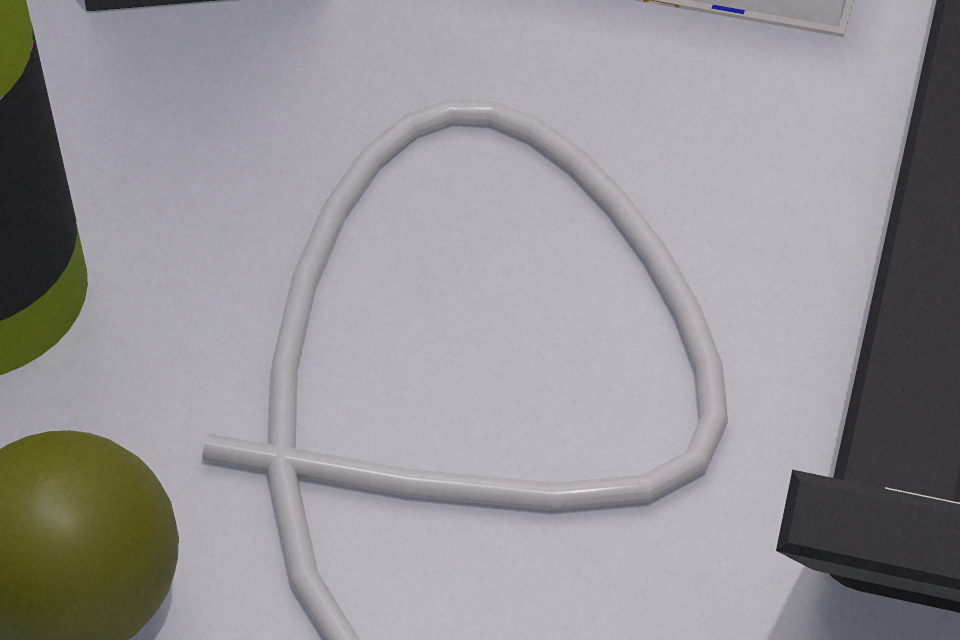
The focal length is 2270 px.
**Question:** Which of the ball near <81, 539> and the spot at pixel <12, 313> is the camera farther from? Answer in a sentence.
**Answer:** Of the ball near <81, 539> and the spot at pixel <12, 313>, the more remote from the camera is the spot at pixel <12, 313>.

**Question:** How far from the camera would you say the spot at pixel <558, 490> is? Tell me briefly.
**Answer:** The depth of the spot at pixel <558, 490> is 41.6 centimetres.

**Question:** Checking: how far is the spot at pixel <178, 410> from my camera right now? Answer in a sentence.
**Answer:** The spot at pixel <178, 410> lies at roughly 43.6 centimetres from the camera.

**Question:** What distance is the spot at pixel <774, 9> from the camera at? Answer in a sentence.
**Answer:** From the lens, the spot at pixel <774, 9> is about 50.3 centimetres away.

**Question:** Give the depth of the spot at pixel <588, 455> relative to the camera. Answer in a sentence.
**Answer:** Measured from the camera, the spot at pixel <588, 455> is 42.8 centimetres away.

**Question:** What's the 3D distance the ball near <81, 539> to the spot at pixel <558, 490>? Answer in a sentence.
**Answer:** Measured point to point, the ball near <81, 539> and the spot at pixel <558, 490> are 9.1 centimetres apart.

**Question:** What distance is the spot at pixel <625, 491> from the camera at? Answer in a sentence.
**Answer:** From the look of it, the spot at pixel <625, 491> is 41.6 centimetres from the camera.

